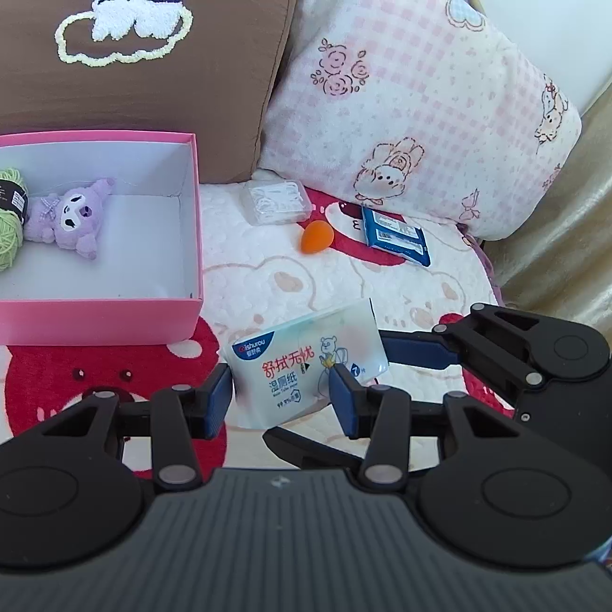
Operator: If a sheet were pulled sideways across the picture so it covered the blue wipes pack at pixel <388, 234> before the purple plush toy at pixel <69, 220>, which side would it come from, left or right?
Robot: right
Operator: If objects in the photo were listed from top to bottom, which of the orange makeup sponge or the white wet-wipe pack at pixel <281, 366> would come earlier?
Robot: the orange makeup sponge
Operator: If the arm adds an item to the left end of the row formed by the purple plush toy and the orange makeup sponge, which one does it go next to, the orange makeup sponge or the purple plush toy?
Robot: the purple plush toy
Operator: To move the blue wipes pack at pixel <388, 234> onto the spot of the white wet-wipe pack at pixel <281, 366> by the shortest path, which way does it go in the image, right or left?
Robot: left
Operator: Which would a tape measure from the camera show a smaller reading for, the purple plush toy or the white wet-wipe pack at pixel <281, 366>?
Robot: the white wet-wipe pack
Operator: To stretch a string straight from the camera to one object, which needs the longer string, the white wet-wipe pack at pixel <281, 366> or the orange makeup sponge?
Robot: the orange makeup sponge
